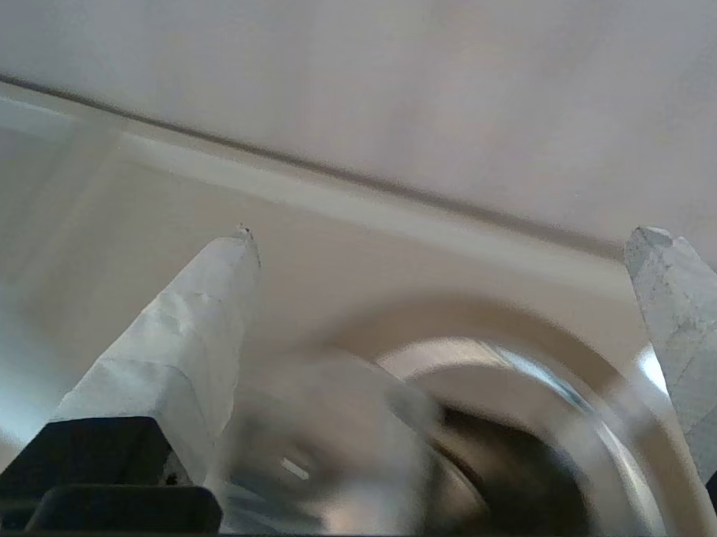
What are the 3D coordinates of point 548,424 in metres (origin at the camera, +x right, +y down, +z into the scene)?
(0.129, 0.106, 0.338)

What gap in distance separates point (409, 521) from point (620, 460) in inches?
6.05

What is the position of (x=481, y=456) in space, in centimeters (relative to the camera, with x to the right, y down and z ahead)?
(7.8, 12.0, 32.1)

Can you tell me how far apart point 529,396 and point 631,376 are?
0.085m

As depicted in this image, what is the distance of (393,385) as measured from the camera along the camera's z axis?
336mm

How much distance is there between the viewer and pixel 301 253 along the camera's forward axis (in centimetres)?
37.6

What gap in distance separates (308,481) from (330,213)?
7.50 inches

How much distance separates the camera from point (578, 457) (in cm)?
32.8

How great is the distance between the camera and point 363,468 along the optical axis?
1.005ft

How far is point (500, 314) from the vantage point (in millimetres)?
373

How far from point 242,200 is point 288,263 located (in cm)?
6.3

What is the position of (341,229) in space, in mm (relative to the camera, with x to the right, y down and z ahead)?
(-12, -29, 390)

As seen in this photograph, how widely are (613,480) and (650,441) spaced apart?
0.044 meters

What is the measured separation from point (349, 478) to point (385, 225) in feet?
0.601

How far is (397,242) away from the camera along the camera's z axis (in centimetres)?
39.1

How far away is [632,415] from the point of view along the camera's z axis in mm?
348

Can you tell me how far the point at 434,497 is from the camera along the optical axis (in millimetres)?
303

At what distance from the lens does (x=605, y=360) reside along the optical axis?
1.201 ft
